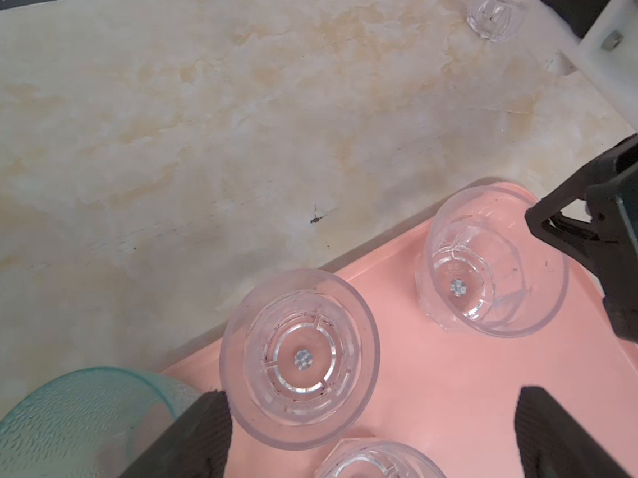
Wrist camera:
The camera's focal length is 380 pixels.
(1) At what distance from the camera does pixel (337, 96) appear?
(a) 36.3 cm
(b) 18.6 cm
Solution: (a) 36.3 cm
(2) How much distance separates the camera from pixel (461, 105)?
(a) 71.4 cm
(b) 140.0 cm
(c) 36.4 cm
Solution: (c) 36.4 cm
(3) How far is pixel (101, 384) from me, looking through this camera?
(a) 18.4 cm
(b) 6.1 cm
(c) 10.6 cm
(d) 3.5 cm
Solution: (a) 18.4 cm
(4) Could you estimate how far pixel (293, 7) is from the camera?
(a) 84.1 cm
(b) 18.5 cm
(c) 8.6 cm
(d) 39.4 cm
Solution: (d) 39.4 cm
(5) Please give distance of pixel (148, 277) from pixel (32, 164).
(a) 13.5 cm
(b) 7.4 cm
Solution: (a) 13.5 cm
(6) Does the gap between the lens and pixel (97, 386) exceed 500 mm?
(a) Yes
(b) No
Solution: (b) No
